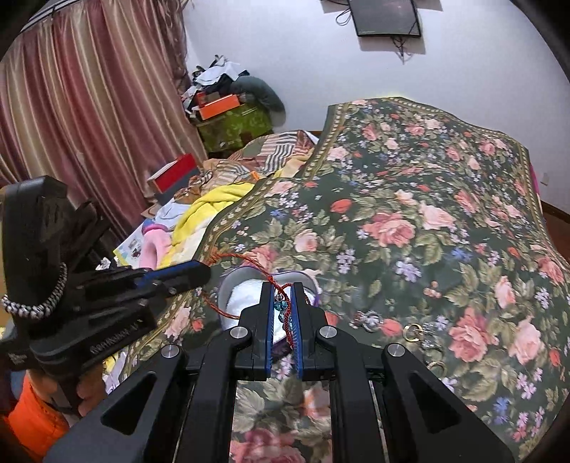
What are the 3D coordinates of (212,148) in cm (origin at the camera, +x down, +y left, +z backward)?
(-71.7, 53.2, -165.1)

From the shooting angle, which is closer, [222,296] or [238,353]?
[238,353]

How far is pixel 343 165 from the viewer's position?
0.509 meters

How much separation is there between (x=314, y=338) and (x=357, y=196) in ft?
0.857

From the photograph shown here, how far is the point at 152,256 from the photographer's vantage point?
23.73 inches

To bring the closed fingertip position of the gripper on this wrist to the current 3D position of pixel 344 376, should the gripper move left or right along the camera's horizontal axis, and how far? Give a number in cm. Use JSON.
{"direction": "right", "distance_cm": 2.0}

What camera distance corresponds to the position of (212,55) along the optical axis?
4.687 ft

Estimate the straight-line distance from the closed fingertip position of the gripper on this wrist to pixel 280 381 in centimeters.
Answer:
10.6

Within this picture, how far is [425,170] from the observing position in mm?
376

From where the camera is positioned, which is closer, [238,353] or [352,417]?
[352,417]

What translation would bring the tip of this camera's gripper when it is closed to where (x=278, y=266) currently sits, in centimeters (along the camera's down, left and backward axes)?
(0.0, 0.0, -13.6)

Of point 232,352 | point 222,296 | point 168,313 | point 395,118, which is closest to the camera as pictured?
point 232,352

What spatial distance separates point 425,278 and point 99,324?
0.266 m

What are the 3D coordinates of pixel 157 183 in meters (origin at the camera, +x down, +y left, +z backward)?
(-0.274, 0.636, -1.017)

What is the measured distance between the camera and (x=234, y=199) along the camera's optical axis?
1.691ft

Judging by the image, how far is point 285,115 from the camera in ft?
5.308

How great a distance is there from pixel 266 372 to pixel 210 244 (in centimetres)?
29.9

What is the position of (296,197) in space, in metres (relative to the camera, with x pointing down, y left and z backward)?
(-0.062, -0.031, -0.351)

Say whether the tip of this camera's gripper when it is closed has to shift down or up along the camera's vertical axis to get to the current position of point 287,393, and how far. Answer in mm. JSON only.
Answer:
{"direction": "down", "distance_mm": 104}

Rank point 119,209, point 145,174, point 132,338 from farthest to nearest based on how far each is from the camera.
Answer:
point 145,174 → point 119,209 → point 132,338

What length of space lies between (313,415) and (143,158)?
1862 millimetres

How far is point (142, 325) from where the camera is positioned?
9.9 centimetres

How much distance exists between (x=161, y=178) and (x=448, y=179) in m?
1.202

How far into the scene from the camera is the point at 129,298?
106 millimetres

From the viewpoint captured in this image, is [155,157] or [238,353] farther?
[155,157]

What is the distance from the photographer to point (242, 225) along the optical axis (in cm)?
34.1

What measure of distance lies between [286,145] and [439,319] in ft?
3.308
